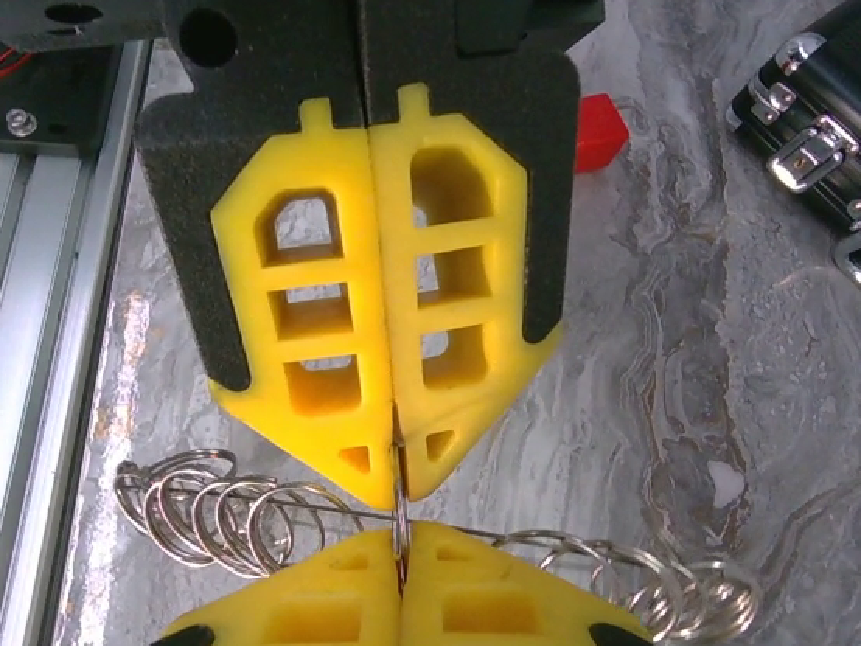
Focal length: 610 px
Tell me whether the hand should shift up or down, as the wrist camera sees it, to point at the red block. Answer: Up.
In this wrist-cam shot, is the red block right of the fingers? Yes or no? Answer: Yes.
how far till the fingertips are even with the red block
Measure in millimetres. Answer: 257 millimetres.
